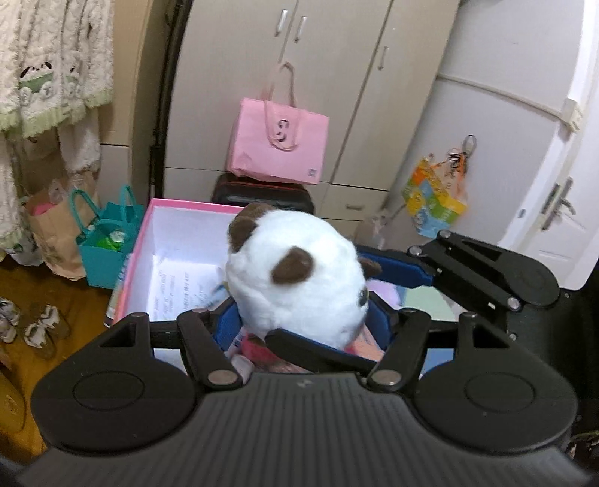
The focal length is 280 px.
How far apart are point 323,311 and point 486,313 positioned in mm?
93

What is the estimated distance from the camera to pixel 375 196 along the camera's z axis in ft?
4.484

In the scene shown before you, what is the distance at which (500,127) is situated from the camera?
766mm

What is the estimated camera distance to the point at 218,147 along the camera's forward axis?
96.9 centimetres

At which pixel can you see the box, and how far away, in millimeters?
(157, 240), 360 millimeters

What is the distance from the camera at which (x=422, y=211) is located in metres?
1.002

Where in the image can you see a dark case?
[262,195]

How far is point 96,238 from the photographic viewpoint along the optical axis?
0.792 m

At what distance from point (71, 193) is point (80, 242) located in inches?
6.93

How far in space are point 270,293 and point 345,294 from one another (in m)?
0.036

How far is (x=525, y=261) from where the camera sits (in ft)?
0.442

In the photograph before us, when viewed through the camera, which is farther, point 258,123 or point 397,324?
point 258,123

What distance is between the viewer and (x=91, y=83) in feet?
2.019

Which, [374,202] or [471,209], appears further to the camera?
[374,202]

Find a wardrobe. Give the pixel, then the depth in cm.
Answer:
(337, 75), 93.3 cm

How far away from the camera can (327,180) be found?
3.985 ft

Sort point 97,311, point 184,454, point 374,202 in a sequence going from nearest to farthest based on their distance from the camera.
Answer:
point 184,454 → point 97,311 → point 374,202

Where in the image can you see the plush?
(296, 277)

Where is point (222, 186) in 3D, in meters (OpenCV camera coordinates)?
(-0.272, -0.149, 0.913)

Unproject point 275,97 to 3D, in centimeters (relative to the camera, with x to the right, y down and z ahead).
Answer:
(-9.6, -47.8, 92.2)

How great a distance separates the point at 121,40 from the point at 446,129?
1356 millimetres
